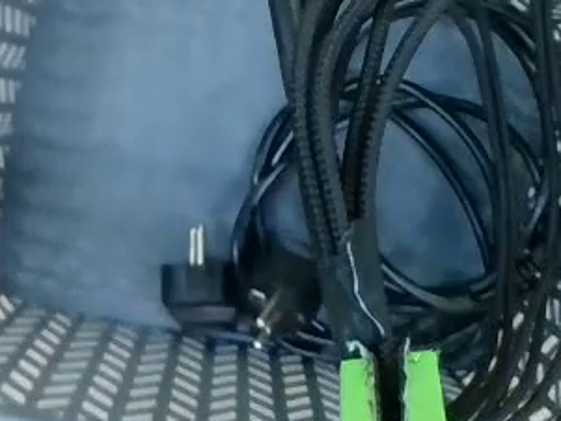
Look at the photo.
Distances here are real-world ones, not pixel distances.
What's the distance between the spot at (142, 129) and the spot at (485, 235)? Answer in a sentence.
The actual distance between the spot at (142, 129) and the spot at (485, 235) is close to 0.191 m.

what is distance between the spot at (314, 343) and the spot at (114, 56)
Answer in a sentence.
A string stretched from the spot at (314, 343) to the spot at (114, 56) would measure 0.182 m.

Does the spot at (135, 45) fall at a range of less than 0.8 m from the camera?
yes

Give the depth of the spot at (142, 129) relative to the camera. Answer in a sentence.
From the look of it, the spot at (142, 129) is 0.345 m from the camera.

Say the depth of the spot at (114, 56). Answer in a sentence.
The camera sees the spot at (114, 56) at a depth of 0.339 m.

